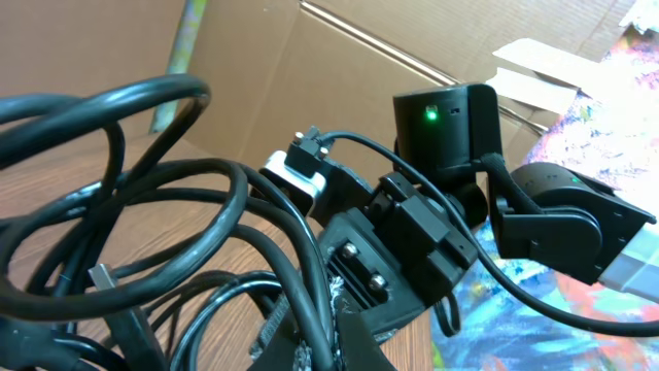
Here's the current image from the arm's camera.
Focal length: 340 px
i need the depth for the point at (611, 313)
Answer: about 0.823 m
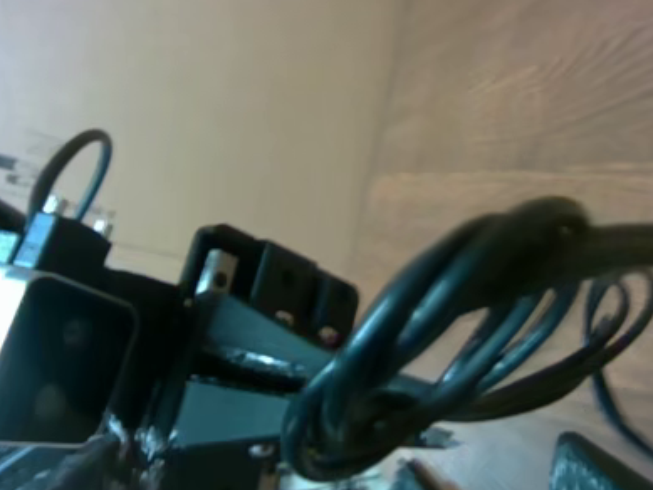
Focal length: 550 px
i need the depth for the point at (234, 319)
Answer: about 0.170 m
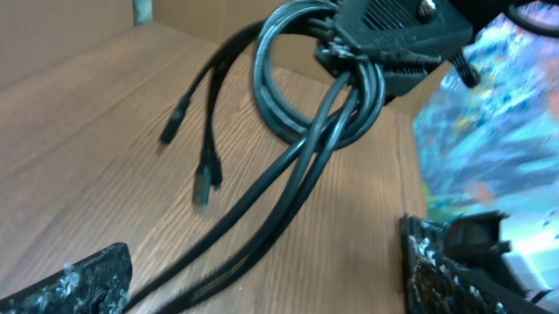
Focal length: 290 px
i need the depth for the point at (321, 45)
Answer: about 0.125 m
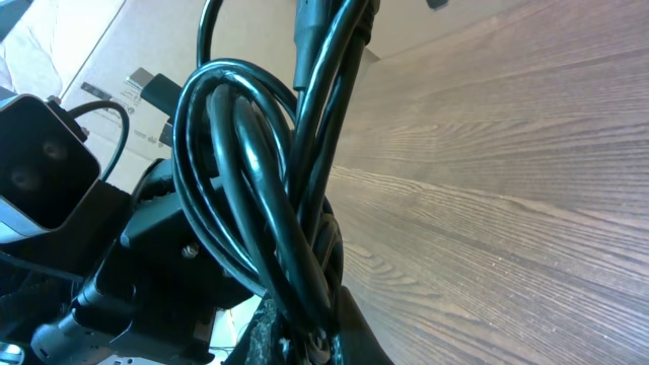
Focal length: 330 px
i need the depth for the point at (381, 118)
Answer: about 0.847 m
